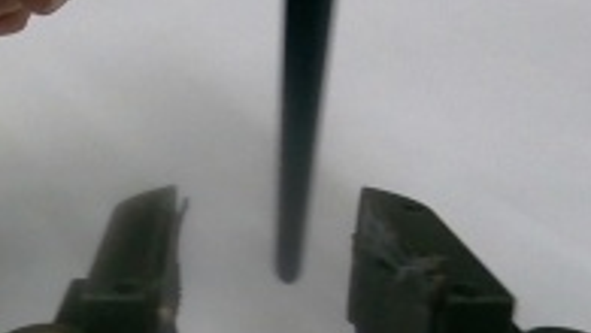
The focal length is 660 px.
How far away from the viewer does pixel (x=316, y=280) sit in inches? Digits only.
10.2
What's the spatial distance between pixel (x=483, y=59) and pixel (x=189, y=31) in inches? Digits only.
6.8
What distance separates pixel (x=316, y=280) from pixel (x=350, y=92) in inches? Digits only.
4.8
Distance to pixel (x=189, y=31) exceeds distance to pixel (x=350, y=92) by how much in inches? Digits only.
2.6
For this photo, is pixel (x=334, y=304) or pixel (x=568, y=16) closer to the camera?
pixel (x=334, y=304)
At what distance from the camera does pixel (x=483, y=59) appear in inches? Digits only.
14.0
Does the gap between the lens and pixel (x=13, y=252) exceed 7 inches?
Yep.
